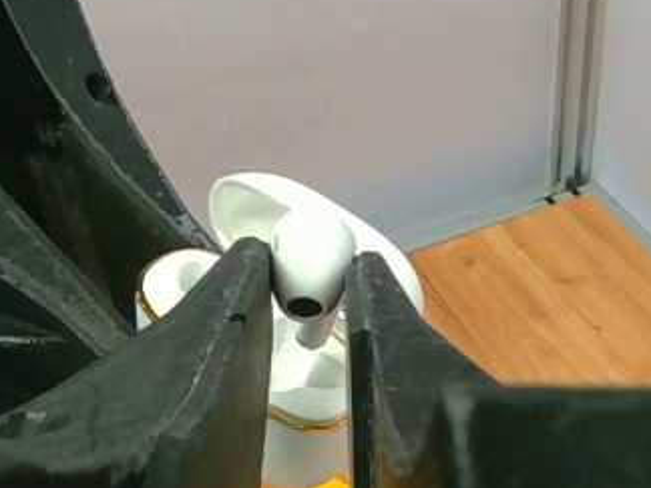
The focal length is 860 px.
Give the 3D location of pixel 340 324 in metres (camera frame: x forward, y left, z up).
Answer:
(0.154, -0.003, -0.014)

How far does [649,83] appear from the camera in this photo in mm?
744

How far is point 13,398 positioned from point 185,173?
58.0 cm

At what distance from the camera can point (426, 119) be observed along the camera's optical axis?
2.681 ft

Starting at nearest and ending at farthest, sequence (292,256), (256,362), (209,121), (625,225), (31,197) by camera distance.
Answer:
(256,362) → (292,256) → (31,197) → (209,121) → (625,225)

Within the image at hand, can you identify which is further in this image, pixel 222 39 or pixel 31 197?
pixel 222 39

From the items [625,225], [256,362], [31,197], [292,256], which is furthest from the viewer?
[625,225]

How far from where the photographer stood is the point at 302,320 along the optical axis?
148 millimetres

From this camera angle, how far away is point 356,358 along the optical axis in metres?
0.096

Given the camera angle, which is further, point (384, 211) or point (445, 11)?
point (384, 211)

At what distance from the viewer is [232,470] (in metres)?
0.096

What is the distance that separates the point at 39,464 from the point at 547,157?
896 mm

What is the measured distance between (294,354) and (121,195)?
0.063 meters

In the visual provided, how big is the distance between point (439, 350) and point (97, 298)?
10.0 cm

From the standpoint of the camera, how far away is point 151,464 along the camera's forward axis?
61 mm

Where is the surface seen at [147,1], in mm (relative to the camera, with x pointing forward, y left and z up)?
(658, 138, 189)

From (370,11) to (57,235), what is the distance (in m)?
0.552

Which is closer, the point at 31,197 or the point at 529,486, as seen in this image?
the point at 529,486

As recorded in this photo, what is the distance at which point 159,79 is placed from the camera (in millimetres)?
701

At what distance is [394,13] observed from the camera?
735 millimetres

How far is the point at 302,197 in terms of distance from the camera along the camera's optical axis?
6.79 inches

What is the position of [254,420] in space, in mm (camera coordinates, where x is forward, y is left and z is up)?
(116, 9, -23)

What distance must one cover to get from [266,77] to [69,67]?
54.3 cm
